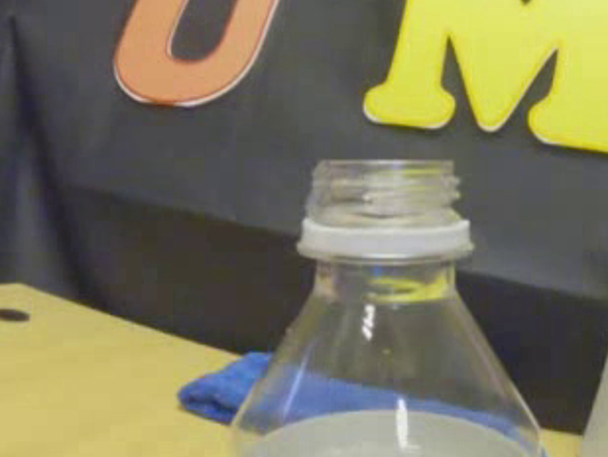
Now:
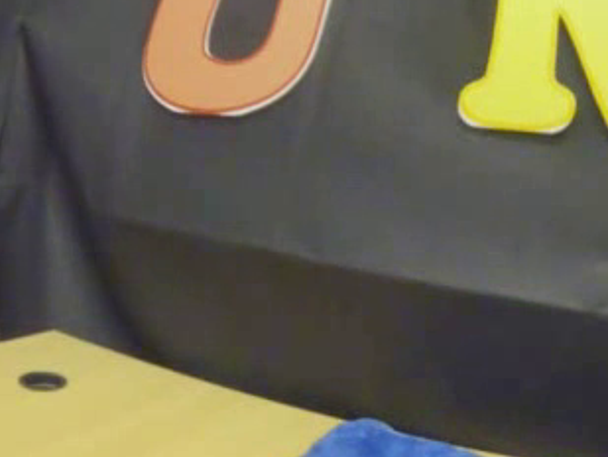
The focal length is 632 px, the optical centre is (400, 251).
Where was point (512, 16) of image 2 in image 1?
[412, 35]
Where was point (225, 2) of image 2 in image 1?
[187, 12]
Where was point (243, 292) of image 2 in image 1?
[179, 252]
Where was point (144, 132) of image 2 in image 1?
[110, 116]
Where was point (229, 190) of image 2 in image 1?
[176, 167]
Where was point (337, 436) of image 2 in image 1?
[239, 363]
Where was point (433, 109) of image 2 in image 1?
[344, 106]
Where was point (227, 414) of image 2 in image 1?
[158, 349]
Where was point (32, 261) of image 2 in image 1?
[4, 221]
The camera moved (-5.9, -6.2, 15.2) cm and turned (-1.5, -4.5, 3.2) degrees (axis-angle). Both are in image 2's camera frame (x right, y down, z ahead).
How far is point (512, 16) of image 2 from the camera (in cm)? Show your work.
Match in image 1: (412, 35)
Lens distortion: too large to triangulate
Estimated depth ≈ 60.3 cm
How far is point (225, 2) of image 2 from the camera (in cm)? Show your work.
Match in image 1: (187, 12)
Lens distortion: too large to triangulate
Estimated depth ≈ 77.6 cm
